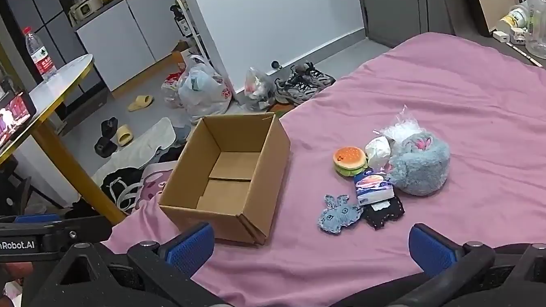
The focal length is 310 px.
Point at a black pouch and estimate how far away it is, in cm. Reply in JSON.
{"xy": [383, 215], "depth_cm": 39.7}
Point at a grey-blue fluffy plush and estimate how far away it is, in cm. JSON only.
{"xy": [421, 163], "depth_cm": 38.5}
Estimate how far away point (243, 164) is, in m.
0.553
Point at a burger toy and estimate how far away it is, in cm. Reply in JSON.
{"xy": [349, 160], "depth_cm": 46.5}
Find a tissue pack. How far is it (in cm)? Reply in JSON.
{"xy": [373, 186], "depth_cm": 40.5}
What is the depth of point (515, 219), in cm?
32.7
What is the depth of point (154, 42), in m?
2.113
